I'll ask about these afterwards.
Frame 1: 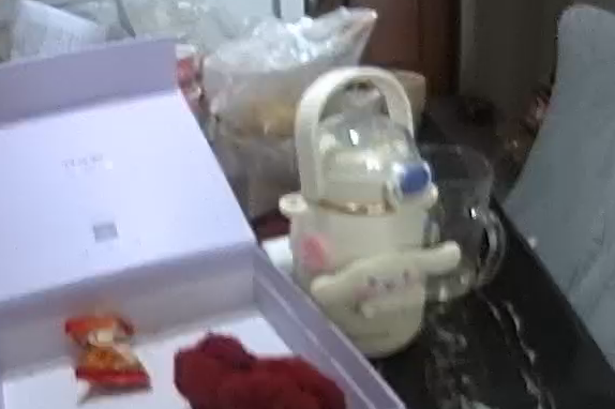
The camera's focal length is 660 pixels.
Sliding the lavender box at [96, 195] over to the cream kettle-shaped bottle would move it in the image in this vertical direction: down.
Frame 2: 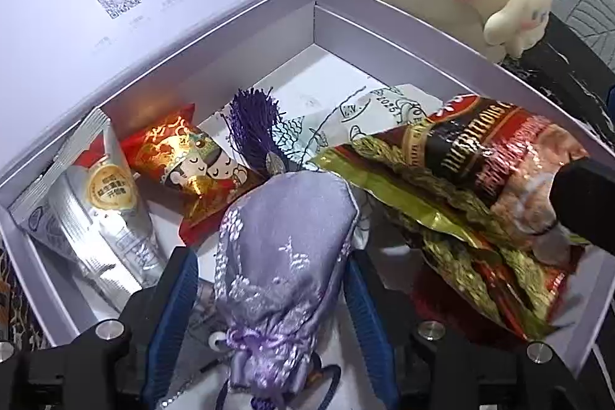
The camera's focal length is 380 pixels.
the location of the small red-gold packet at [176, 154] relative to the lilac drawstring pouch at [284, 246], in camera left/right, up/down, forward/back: 4.7 centimeters to the left, 3.0 centimeters up and 5.3 centimeters forward
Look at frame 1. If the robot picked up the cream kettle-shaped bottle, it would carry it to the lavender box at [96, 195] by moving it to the left in the frame.
